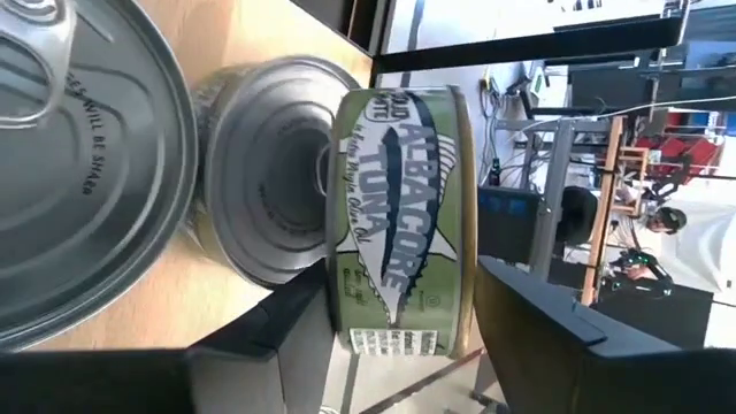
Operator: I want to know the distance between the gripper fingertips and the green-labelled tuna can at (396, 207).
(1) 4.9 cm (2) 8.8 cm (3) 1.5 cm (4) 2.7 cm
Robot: 4
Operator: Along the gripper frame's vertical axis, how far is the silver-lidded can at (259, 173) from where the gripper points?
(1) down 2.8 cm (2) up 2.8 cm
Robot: 2
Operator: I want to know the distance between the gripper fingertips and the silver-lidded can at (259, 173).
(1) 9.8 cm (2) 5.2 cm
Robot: 2
